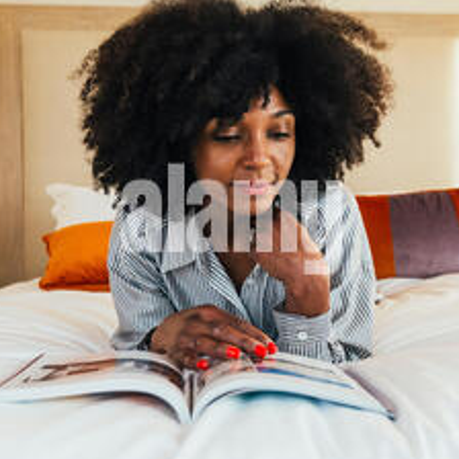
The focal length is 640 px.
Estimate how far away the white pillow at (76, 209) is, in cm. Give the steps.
Endpoints: (49, 209), (115, 210)
Actual size ≈ 24.3 cm
Size in the image = sqrt((115 - 49)^2 + (210 - 209)^2) = 66 px
Distance from the camera = focal length * actual size / size in the image = 640 * 24.3 / 66 = 235.6 cm
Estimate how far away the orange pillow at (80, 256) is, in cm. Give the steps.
Endpoints: (39, 280), (108, 280)
Actual size ≈ 22.0 cm
Size in the image = 108 - 39 = 69 px
Distance from the camera = focal length * actual size / size in the image = 640 * 22.0 / 69 = 204.1 cm
